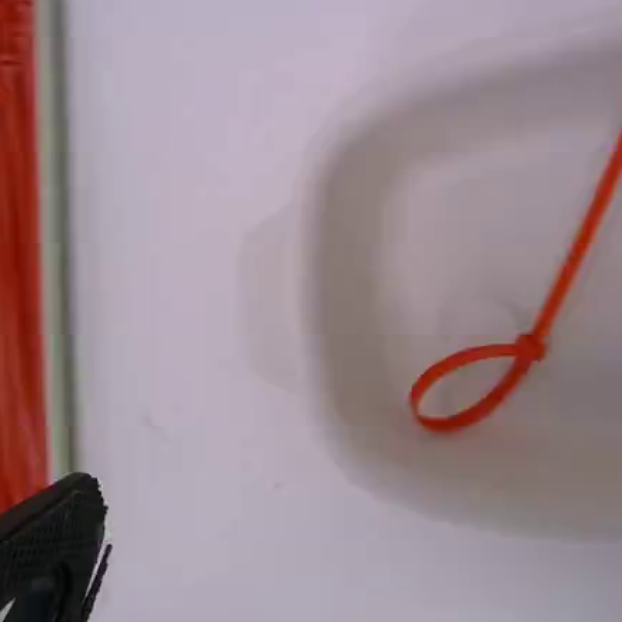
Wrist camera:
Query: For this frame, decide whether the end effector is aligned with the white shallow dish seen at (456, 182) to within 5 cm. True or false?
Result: True
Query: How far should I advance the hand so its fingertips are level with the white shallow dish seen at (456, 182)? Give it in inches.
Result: 5.5 in
